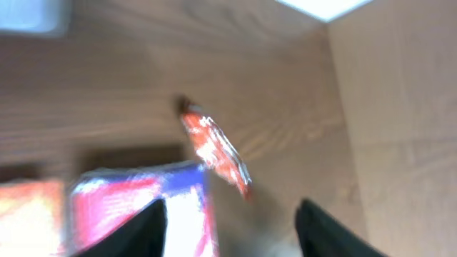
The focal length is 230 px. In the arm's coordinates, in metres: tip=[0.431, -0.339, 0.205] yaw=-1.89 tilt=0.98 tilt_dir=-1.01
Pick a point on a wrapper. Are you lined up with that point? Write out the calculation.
Wrapper: pixel (113, 192)
Going straight down, the gripper lands at: (108, 196)
Gap right in the image ≈ 0.003 m
Gap up in the image ≈ 0.003 m
Image right, in the arm's axes = (cos(yaw), sin(yaw)) = (cos(-1.89), sin(-1.89)) = (-0.314, -0.949)
Image up, in the arm's axes = (-sin(yaw), cos(yaw)) = (0.949, -0.314)
Move = gap right × image right + gap up × image up = 0.003 × (-0.314, -0.949) + 0.003 × (0.949, -0.314) = (0.002, -0.004) m
Goal = tip + move = (0.431, -0.339) + (0.002, -0.004) = (0.433, -0.343) m
Distance to move = √(0.002² + (-0.004)²) = 0.004 m
Lined up (within 0.02 m)? 0.004 < 0.02, so yes
